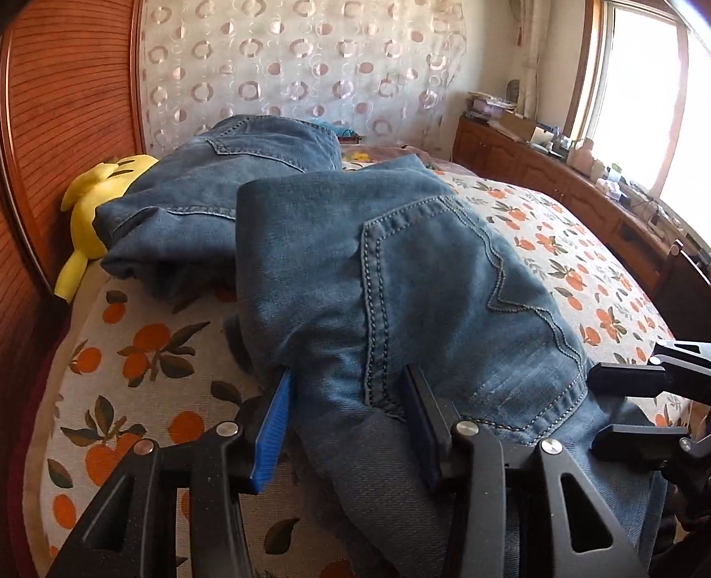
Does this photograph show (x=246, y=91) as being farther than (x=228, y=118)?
Yes

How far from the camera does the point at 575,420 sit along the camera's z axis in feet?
0.315

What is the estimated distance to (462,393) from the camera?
104 millimetres

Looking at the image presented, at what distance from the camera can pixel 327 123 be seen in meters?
1.771

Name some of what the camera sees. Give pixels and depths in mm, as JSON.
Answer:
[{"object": "bed", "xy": [132, 350], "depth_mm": 136}, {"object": "folded pants", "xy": [402, 289], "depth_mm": 124}]

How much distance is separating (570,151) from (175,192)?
2054mm

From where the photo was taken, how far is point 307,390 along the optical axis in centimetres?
10.6

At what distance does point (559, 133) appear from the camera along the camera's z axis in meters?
1.409

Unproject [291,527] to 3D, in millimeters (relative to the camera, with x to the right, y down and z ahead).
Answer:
(-26, 98, 90)

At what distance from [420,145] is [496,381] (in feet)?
7.335

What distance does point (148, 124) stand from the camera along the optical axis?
135.5cm

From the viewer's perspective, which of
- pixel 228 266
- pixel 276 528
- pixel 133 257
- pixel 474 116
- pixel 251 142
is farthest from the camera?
pixel 474 116

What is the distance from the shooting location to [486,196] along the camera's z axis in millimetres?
392

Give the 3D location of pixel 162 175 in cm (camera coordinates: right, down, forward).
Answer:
(-15.2, -9.3, 18.4)

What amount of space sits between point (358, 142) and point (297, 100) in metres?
0.501

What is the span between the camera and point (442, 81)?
1661 millimetres

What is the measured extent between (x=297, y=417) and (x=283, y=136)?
25.9cm

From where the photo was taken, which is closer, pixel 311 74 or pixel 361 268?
pixel 361 268
